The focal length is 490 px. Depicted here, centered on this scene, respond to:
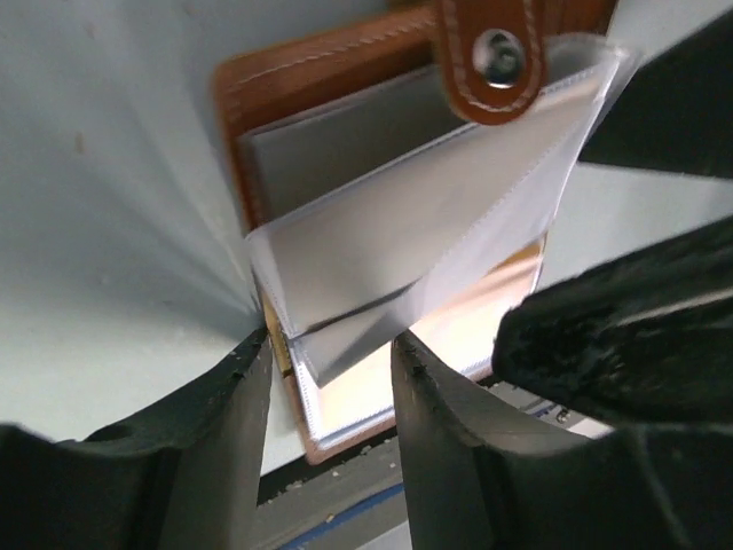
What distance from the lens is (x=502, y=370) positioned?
7.4 centimetres

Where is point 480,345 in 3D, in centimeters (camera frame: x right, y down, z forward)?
(4.3, 2.7, 19.2)

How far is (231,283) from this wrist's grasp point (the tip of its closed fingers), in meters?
0.036

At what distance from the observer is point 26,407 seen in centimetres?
12.1

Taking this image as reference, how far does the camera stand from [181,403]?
0.283 ft

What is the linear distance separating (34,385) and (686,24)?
0.207m

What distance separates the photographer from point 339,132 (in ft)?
0.355

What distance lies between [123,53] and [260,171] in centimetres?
3.5

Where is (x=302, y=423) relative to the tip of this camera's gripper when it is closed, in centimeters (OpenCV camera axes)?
(-1.3, 3.7, 3.6)

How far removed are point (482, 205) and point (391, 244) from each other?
2.6cm

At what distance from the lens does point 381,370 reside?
7.02 inches

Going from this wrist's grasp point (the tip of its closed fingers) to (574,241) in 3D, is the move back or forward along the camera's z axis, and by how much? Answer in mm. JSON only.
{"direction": "forward", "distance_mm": 53}

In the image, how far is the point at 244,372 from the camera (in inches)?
4.02

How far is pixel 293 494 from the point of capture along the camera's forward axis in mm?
225

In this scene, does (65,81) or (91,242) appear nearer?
(65,81)

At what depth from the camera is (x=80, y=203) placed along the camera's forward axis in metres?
0.095

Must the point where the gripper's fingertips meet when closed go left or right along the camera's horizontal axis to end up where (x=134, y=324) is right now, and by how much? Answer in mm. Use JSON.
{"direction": "left", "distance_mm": 48}

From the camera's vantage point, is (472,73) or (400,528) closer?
(472,73)

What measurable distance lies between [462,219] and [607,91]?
49 millimetres

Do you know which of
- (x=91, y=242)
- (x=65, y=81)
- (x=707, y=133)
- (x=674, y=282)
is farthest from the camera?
(x=707, y=133)

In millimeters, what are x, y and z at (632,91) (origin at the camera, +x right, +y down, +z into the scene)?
(67, -46, 127)

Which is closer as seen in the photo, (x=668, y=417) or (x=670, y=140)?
(x=668, y=417)

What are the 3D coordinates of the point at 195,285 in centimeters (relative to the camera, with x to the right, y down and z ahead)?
(-4.4, 0.3, 12.3)

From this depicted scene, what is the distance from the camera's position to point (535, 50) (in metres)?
0.089

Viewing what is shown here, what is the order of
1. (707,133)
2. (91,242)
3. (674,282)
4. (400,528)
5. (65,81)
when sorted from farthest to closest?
(400,528)
(707,133)
(91,242)
(65,81)
(674,282)

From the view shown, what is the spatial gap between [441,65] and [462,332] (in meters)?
0.112
